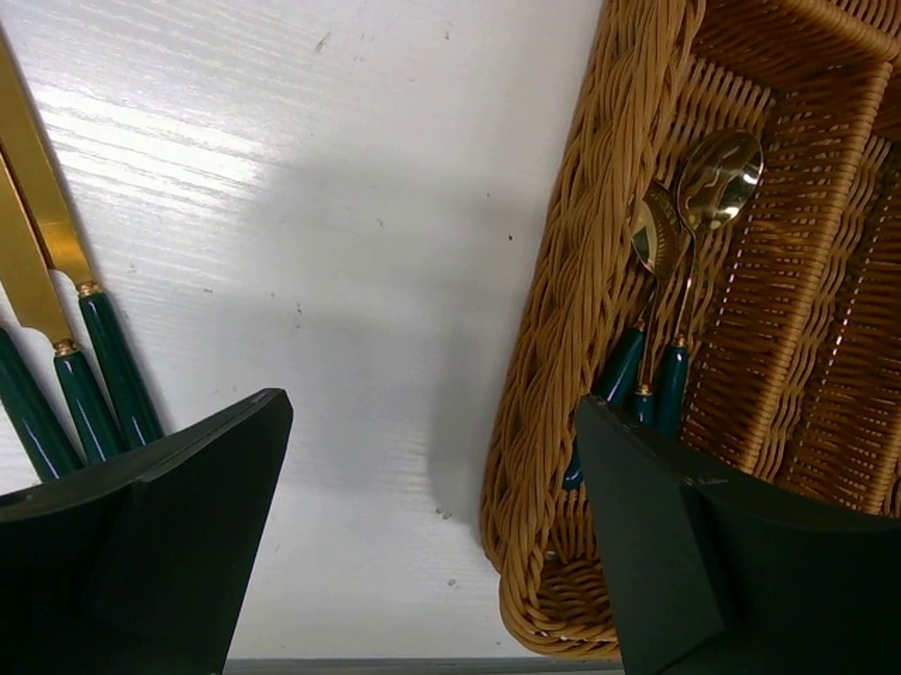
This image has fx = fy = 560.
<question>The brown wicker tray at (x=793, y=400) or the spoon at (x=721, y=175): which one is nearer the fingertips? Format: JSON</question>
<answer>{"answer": "spoon"}</answer>
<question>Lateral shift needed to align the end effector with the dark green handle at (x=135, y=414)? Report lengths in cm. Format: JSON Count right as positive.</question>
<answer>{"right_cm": -11.4}</answer>
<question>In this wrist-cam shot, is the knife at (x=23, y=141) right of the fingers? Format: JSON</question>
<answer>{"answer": false}</answer>
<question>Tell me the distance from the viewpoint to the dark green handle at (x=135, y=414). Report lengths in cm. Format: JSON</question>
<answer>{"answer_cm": 20.9}</answer>
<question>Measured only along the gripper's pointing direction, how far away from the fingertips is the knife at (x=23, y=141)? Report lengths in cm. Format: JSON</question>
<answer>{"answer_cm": 8.7}</answer>
